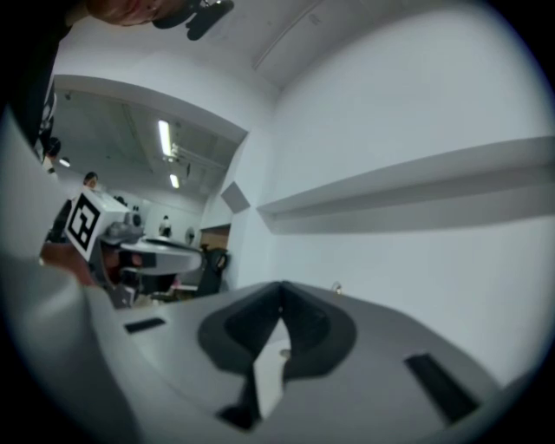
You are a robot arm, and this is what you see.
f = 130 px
sensor-to-point at (316, 219) distance (millimeters)	629
farther from camera (the point at (288, 188) vs the point at (230, 267))	point at (230, 267)
farther from lens, the point at (360, 262) or the point at (269, 242)	point at (269, 242)
